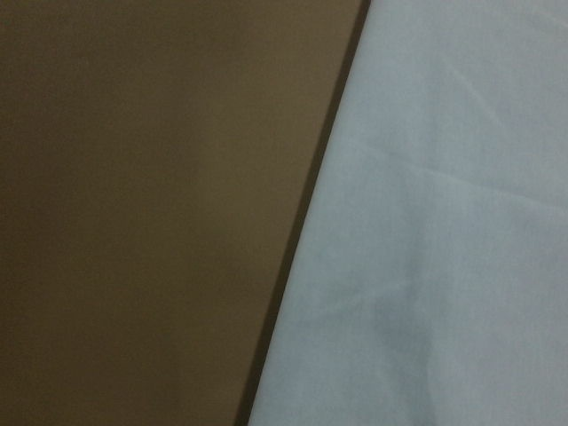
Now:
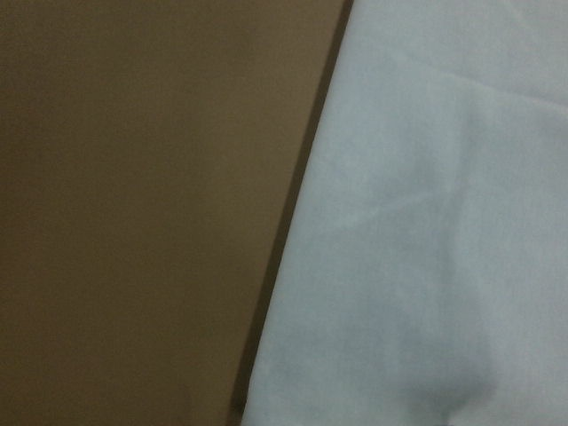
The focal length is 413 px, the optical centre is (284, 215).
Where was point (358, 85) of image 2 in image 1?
[342, 181]
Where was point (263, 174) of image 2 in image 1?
[254, 264]
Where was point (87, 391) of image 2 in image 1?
out of view
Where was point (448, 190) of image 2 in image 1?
[425, 279]
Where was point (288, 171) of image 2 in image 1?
[278, 262]
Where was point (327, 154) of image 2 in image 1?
[313, 246]
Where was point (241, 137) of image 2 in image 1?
[234, 229]
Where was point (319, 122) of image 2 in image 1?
[306, 216]
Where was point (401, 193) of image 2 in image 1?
[382, 281]
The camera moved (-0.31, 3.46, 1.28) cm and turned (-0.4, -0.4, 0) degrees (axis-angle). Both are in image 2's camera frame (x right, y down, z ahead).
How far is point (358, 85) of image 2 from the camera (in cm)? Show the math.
In image 1: (342, 181)
Lens distortion: small
Without the rotation = (342, 181) rotated by (0.4, 0.4, 0) degrees = (345, 178)
Disparity in y = 178 - 85 = 93 px
Pixels from centre = 178 - 215 = -37 px
Depth = (focal length · move down - pixels from centre · move ahead) / disparity = (413 · 3.46 - (-37) · 1.28) / 93 = (1428.98 - (-47.36)) / 93 = 1476.34 / 93 = 15.9 cm
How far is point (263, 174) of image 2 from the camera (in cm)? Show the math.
In image 1: (254, 264)
Lens distortion: small
Without the rotation = (254, 264) rotated by (0.4, 0.4, 0) degrees = (257, 261)
Disparity in y = 261 - 174 = 87 px
Pixels from centre = 261 - 215 = 46 px
Depth = (focal length · move down - pixels from centre · move ahead) / disparity = (413 · 3.46 - 46 · 1.28) / 87 = (1428.98 - 58.88) / 87 = 1370.1 / 87 = 15.7 cm
